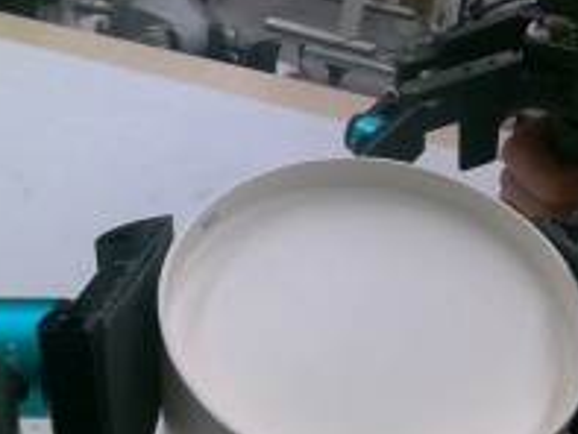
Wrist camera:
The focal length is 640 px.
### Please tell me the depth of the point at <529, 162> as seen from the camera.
The depth is 10.7 in.

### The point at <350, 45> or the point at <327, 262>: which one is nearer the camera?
The point at <327, 262>, by the look of it.

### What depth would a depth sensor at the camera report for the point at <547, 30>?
That's 9.6 in.

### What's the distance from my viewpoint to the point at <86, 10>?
The depth is 99.9 in.

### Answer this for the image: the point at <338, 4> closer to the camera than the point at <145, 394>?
No.

